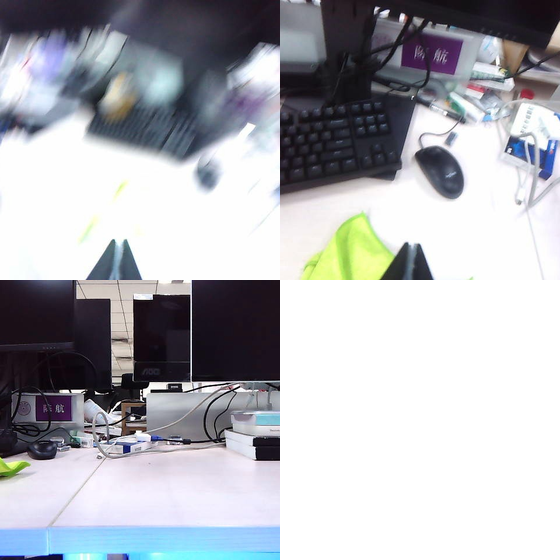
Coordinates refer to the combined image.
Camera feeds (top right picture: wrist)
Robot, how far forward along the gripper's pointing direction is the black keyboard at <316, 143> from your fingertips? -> 29.3 cm in the pointing direction.
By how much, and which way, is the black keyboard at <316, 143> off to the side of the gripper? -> Probably 18.1 cm left.
